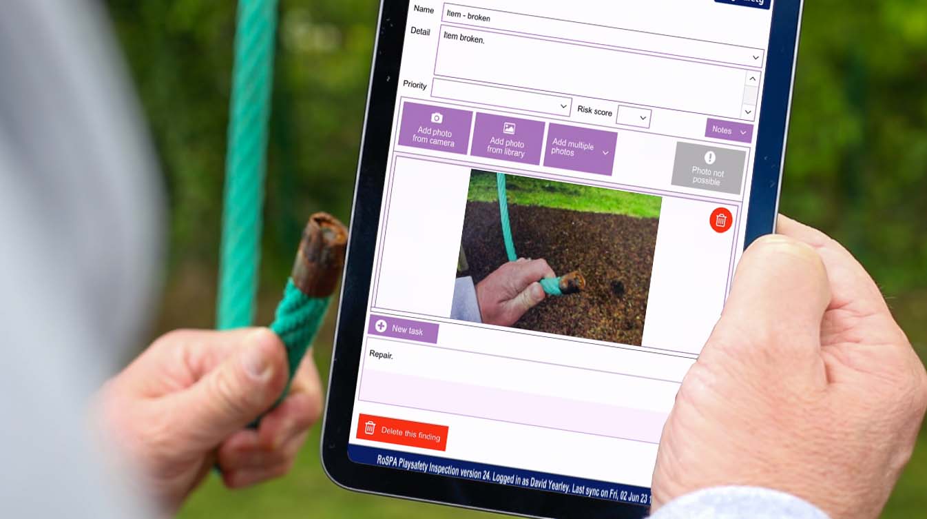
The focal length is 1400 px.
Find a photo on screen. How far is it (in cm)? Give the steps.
Pixel: (570, 248)
Edges: (463, 233), (650, 276)
Apparent size = √((650 - 463)² + (276 - 233)²) = 192 px
Actual size ≈ 6.4 cm
Depth = focal length · actual size / apparent size = 1400 · 6.4 / 192 = 46.7 cm
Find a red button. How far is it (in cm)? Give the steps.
Pixel: (402, 432)
Edges: (357, 425), (447, 438)
Apparent size = √((447 - 357)² + (438 - 425)²) = 91 px
Actual size ≈ 3.0 cm
Depth = focal length · actual size / apparent size = 1400 · 3.0 / 91 = 46.2 cm
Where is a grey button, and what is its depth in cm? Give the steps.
Pixel: (709, 168)
Edges: (675, 163), (742, 173)
Apparent size = √((742 - 675)² + (173 - 163)²) = 68 px
Actual size ≈ 2.3 cm
Depth = focal length · actual size / apparent size = 1400 · 2.3 / 68 = 47.4 cm
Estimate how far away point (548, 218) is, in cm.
46.4
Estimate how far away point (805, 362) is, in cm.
41.0
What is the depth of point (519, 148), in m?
0.47
